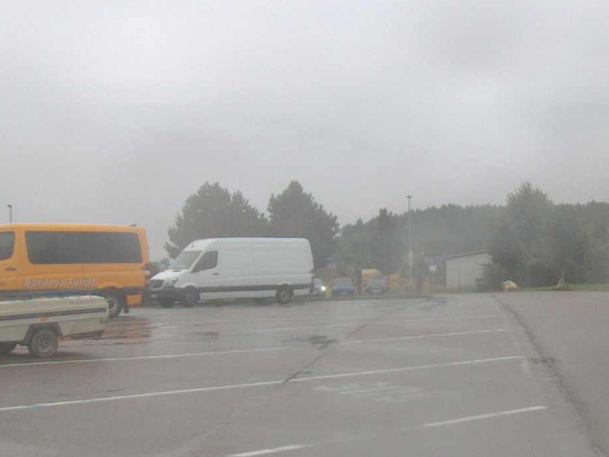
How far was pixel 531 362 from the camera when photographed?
13943 millimetres

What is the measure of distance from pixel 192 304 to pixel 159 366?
2718cm

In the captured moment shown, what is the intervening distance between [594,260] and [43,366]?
52.7 meters

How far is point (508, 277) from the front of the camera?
7737 cm

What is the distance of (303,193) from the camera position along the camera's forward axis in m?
52.4

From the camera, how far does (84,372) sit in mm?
13610

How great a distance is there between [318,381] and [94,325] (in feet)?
15.2

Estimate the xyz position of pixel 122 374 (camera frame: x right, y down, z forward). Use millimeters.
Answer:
(-2206, 1699, 13291)

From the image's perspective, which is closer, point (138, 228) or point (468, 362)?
point (468, 362)

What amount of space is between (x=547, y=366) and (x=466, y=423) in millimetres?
4618

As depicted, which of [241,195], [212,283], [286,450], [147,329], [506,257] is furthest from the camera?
[506,257]

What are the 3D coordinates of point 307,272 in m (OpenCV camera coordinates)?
(0.15, 1.74, 44.29)

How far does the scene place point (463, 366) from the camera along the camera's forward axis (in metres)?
13.5

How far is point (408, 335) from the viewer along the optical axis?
61.4ft

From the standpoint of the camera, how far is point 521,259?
7666 cm

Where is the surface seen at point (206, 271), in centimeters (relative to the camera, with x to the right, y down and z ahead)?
(-375, 158, 4162)

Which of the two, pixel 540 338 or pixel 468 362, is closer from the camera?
pixel 468 362

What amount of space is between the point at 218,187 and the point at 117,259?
67.3ft

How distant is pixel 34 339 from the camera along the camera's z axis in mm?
15192

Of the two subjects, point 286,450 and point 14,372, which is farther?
point 14,372

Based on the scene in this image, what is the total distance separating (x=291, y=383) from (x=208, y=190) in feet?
119

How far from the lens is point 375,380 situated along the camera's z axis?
12.4 m

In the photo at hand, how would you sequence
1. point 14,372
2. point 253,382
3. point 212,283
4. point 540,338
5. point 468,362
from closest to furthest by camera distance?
point 253,382
point 468,362
point 14,372
point 540,338
point 212,283
